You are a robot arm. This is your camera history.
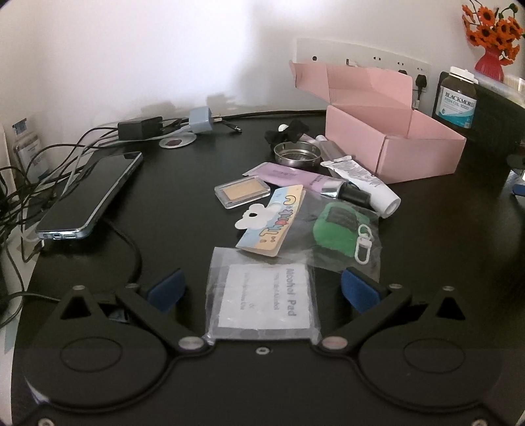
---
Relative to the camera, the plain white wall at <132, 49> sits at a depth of 317 millimetres.
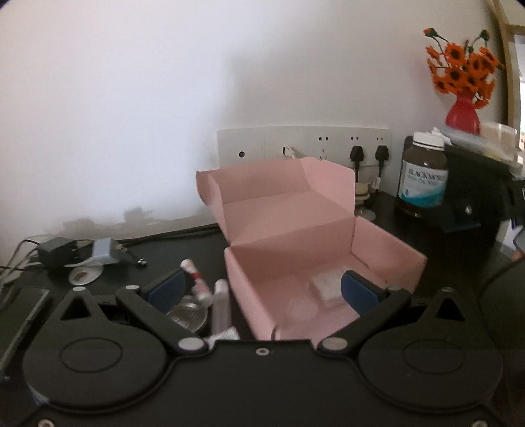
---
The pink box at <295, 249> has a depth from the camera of 278 millimetres.
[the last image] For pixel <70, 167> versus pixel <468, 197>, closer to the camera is pixel <70, 167>.
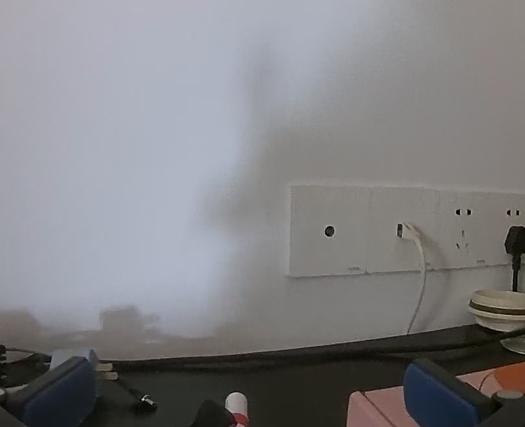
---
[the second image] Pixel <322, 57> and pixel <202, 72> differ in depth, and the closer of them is pixel <202, 72>.
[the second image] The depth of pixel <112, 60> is 281 millimetres.
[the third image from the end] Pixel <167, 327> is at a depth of 65 millimetres.
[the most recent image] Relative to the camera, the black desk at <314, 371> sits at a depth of 407 millimetres.
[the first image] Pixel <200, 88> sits 405 millimetres from the camera.
